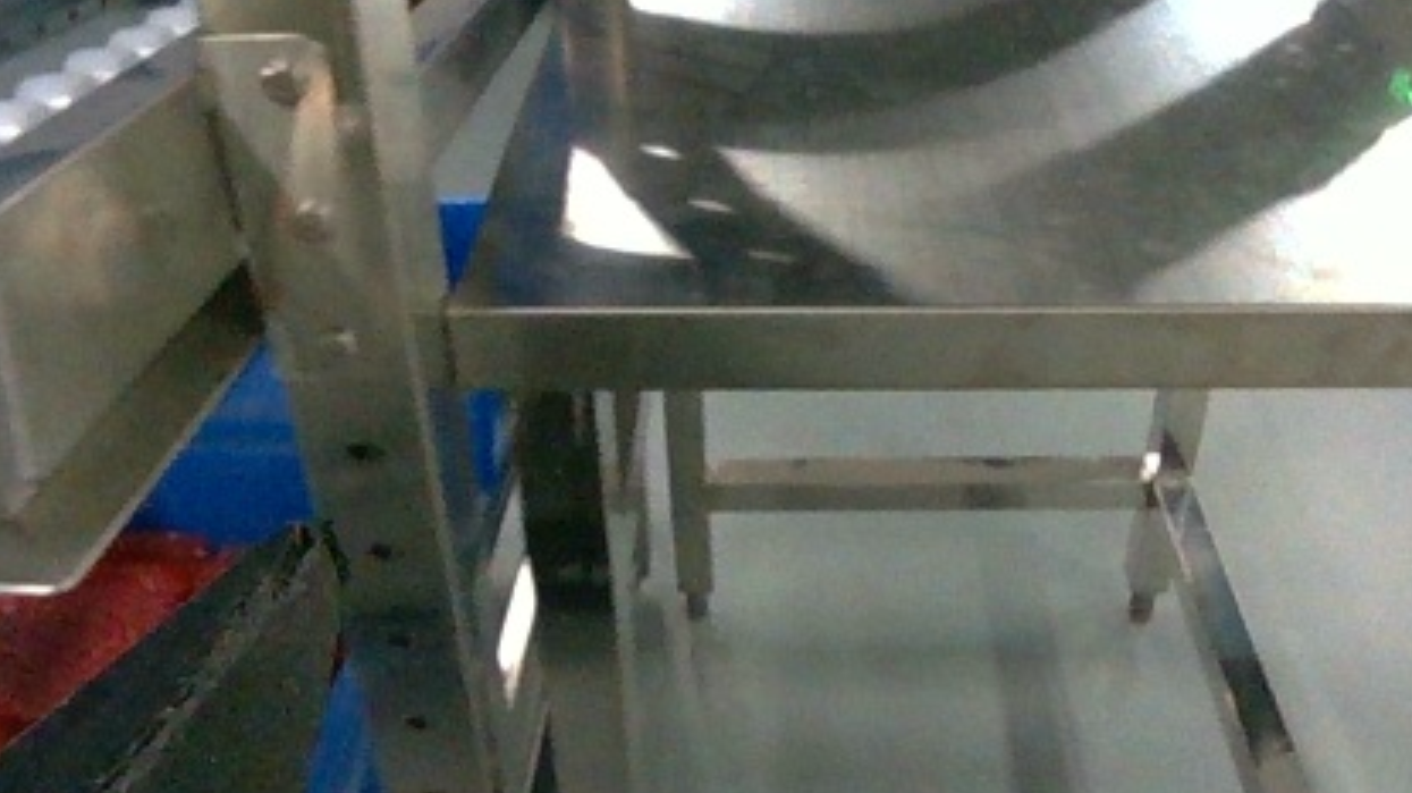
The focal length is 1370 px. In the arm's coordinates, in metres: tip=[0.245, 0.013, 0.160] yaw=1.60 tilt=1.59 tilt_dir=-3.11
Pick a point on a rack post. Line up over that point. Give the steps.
Rack post: at (328, 90)
Going straight down, the gripper lands: below the picture
Error right in the picture ≈ -0.139 m
Error up in the picture ≈ 0.295 m
Picture right, in the arm's axes = (cos(yaw), sin(yaw)) = (cos(1.60), sin(1.60)) = (-0.029, 1.000)
Picture up, in the arm's axes = (-sin(yaw), cos(yaw)) = (-1.000, -0.029)
Move = error right × picture right + error up × picture up = -0.139 × (-0.029, 1.000) + 0.295 × (-1.000, -0.029) = (-0.291, -0.148) m
Goal = tip + move = (0.245, 0.013) + (-0.291, -0.148) = (-0.046, -0.135) m
Distance to move = √((-0.291)² + (-0.148)²) = 0.326 m
Already lined up (within 0.02 m)? 0.326 ≥ 0.02, so no
